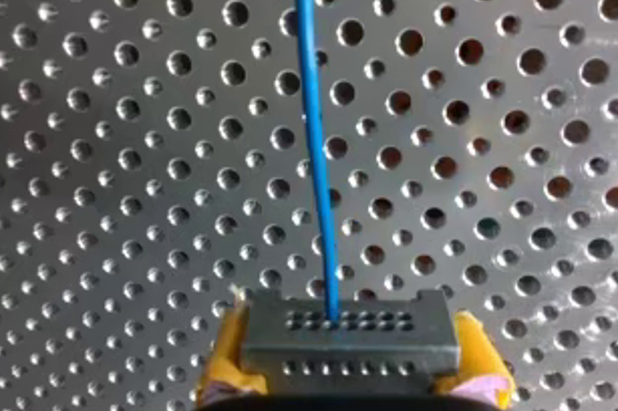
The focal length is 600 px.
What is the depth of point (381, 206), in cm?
23.4
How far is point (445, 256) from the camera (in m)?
0.23
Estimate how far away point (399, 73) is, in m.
0.21
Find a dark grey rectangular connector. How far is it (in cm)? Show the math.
Location: (381, 353)
Opposite edges: (244, 344), (455, 341)
Size in pixels = √((455 − 244)² + (344 − 341)²) = 211 px
Physical size ≈ 3.9 cm
Depth = focal length × physical size / size in pixels = 600 × 3.9 / 211 = 11.1 cm
